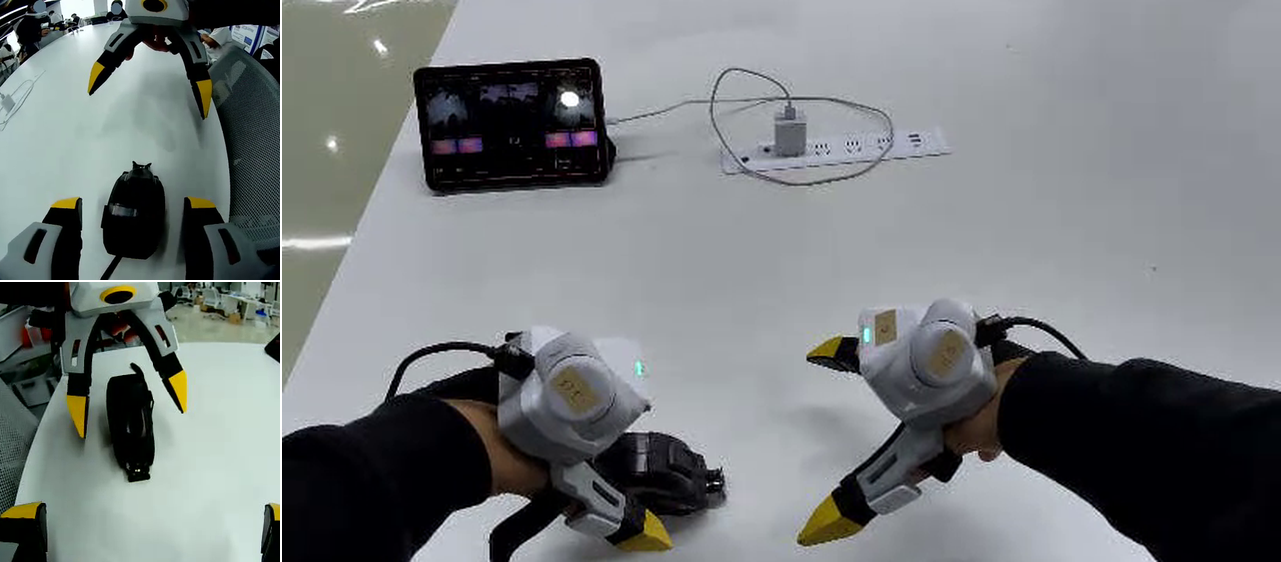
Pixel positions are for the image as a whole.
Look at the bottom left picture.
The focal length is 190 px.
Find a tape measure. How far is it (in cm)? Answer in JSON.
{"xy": [132, 422], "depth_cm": 18.6}
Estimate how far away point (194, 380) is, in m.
0.355
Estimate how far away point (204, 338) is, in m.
2.564
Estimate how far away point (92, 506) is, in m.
0.171
